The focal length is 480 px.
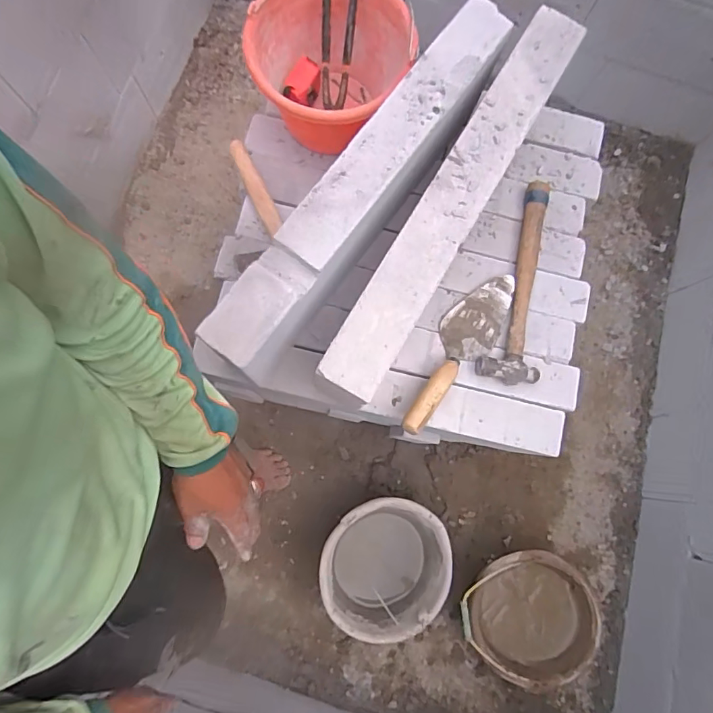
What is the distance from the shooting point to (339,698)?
1.14m

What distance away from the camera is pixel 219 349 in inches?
21.23

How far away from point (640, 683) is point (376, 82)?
1.40 metres

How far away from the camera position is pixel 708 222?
132.2 cm

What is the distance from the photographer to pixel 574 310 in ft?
2.59

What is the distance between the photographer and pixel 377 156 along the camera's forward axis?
0.60 metres

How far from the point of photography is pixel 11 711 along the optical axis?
441 mm

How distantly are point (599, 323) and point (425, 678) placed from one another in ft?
3.45

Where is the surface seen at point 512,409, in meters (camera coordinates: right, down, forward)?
(0.245, 0.084, 0.755)

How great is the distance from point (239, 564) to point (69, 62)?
122.0 centimetres

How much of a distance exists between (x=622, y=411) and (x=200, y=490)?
1.22 m

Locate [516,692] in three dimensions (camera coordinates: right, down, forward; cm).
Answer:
(39.4, 82.6, 117.9)

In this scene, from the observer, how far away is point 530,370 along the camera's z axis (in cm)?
74.9

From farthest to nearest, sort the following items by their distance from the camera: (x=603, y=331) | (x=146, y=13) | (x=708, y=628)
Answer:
1. (x=603, y=331)
2. (x=146, y=13)
3. (x=708, y=628)

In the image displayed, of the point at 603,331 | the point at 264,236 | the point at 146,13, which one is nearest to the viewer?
the point at 264,236

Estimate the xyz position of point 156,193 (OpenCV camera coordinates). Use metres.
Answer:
(-0.568, -0.464, 1.365)

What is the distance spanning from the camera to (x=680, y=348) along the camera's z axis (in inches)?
50.76

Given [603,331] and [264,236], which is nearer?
[264,236]

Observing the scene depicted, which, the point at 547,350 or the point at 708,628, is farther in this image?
the point at 708,628

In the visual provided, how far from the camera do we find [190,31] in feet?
4.45

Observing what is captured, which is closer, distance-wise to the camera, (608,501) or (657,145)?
(608,501)

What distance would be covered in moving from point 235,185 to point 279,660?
4.145ft

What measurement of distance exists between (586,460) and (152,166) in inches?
57.67
